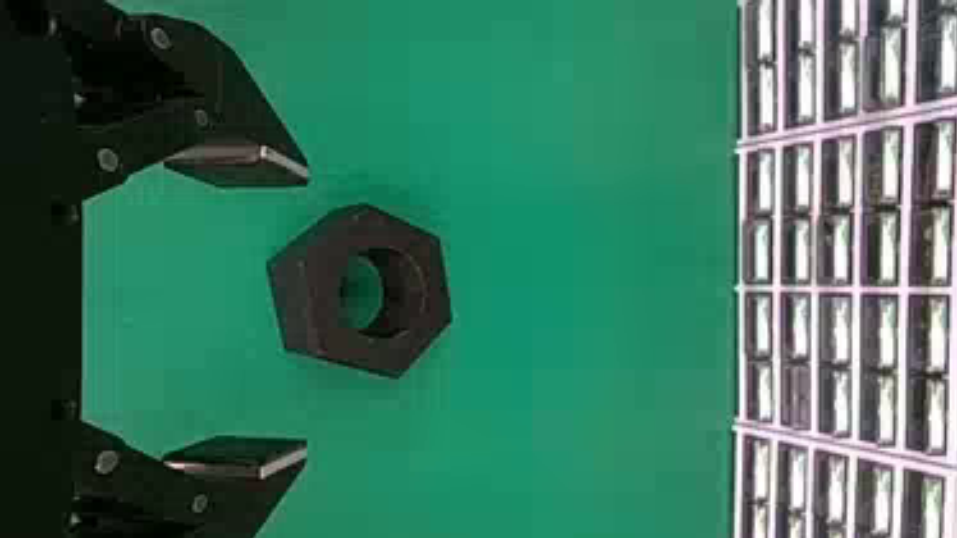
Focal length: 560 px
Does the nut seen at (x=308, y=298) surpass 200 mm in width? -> no
